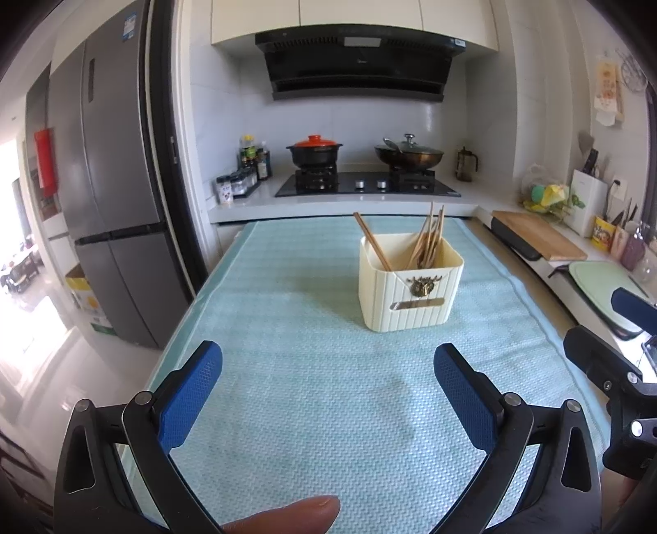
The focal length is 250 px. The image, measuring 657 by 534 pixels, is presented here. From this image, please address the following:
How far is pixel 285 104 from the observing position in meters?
1.141

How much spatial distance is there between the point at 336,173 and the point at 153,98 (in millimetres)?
839

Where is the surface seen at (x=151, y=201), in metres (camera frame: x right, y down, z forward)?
(-0.681, -0.276, 0.793)

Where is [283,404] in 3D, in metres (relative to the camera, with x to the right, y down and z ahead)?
(-0.060, 0.185, 0.319)

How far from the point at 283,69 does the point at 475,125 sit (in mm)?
1032

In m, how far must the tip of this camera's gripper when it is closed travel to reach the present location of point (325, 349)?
0.289

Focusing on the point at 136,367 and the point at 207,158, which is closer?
the point at 207,158

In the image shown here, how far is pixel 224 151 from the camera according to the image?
989 mm

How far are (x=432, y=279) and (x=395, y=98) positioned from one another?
4.015 feet

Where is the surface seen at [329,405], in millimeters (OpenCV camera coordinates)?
(5, 184, 316)

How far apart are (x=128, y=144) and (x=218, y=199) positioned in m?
0.472

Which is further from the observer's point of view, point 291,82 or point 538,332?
point 291,82

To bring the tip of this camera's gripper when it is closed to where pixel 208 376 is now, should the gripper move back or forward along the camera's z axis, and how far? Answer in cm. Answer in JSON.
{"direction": "back", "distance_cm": 3.5}

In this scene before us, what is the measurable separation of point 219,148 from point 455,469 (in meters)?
1.239

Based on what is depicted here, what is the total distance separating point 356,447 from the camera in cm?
26.0

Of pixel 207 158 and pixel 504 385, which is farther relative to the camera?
pixel 207 158

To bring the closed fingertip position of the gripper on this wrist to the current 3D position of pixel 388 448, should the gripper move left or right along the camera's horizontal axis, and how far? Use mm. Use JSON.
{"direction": "right", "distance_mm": 77}

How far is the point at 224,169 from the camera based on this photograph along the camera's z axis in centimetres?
101.8

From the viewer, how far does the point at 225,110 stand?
93.8cm

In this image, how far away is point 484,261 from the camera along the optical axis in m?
0.606

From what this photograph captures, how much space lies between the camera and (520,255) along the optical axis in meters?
0.583

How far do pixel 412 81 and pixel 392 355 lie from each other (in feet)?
4.143

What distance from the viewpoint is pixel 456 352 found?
96mm

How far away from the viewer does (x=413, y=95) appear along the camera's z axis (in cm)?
102.2

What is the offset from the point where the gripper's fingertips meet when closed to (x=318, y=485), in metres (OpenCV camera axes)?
(-0.009, 0.212, 0.087)

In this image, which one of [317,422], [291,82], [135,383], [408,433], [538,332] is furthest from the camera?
[135,383]

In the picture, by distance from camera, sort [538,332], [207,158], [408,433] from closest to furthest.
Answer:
1. [408,433]
2. [538,332]
3. [207,158]
